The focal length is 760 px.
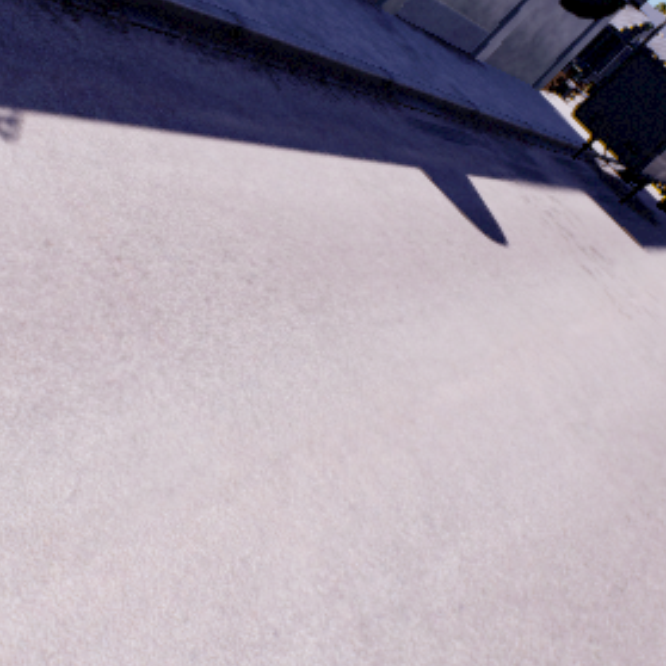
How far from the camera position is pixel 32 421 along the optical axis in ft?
12.5

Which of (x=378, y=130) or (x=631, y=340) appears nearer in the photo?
(x=378, y=130)

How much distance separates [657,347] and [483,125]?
7.26m

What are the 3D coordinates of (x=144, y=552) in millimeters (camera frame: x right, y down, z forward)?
(-919, 1016, 3816)

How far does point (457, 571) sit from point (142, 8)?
6886 mm

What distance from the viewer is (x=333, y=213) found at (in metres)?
8.38

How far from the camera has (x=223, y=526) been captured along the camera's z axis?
4290mm

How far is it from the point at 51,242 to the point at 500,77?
2641 centimetres

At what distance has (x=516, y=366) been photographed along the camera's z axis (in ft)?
29.6

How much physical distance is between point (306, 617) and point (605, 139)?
2210 centimetres

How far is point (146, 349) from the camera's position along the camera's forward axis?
15.6 feet

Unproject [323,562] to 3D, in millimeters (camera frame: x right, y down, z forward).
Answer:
(-82, 1257, 4682)

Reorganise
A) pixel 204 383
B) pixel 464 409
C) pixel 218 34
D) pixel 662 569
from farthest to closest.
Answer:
pixel 218 34 > pixel 662 569 > pixel 464 409 > pixel 204 383

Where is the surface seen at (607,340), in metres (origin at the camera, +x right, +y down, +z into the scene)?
(4.17, -0.02, 12.54)

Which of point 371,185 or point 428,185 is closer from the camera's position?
point 371,185

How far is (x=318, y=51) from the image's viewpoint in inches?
471

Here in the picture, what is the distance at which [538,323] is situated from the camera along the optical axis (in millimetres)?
10706

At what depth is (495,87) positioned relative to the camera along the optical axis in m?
24.9

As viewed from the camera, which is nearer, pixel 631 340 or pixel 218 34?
pixel 218 34

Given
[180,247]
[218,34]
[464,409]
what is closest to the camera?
[180,247]

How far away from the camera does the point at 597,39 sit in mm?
72055

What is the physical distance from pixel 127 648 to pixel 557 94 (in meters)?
42.6

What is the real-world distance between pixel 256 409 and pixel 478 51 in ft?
83.4
